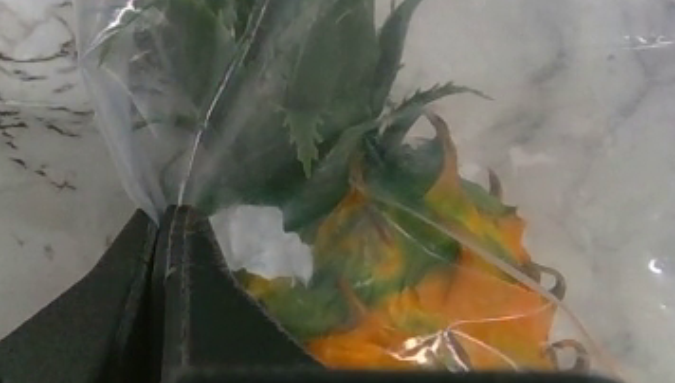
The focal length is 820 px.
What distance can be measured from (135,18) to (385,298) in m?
0.086

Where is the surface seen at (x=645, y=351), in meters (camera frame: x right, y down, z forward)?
(0.103, 0.054, 0.306)

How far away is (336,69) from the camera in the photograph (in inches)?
7.14

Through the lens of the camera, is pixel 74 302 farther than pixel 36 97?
No

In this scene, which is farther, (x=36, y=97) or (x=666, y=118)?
(x=666, y=118)

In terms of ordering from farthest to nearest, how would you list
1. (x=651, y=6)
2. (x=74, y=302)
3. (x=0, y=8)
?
(x=651, y=6) → (x=0, y=8) → (x=74, y=302)

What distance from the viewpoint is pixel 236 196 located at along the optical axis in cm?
15.9

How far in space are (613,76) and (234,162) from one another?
16.2 centimetres

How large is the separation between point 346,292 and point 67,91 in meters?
0.089

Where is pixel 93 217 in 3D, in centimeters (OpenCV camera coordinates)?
(-6.4, 0.7, 20.8)

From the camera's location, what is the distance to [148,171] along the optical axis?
0.513 feet

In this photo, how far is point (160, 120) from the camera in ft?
0.537

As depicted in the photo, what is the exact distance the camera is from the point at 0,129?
0.194 m

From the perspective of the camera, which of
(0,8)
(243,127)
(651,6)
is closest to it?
(243,127)

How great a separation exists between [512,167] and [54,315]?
7.68 inches

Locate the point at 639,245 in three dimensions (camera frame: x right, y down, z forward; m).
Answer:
(0.099, 0.017, 0.296)

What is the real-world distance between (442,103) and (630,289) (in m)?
0.100

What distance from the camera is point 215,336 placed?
0.286 feet

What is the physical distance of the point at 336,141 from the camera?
17.5 centimetres

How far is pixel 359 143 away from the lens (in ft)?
0.585

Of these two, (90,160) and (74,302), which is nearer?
(74,302)

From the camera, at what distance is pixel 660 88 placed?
0.945 feet

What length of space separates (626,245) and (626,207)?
0.043ft
